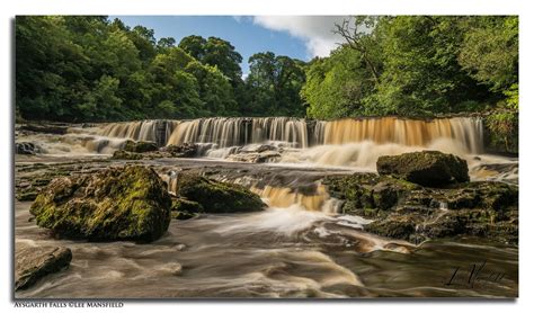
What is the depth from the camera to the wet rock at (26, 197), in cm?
393.7
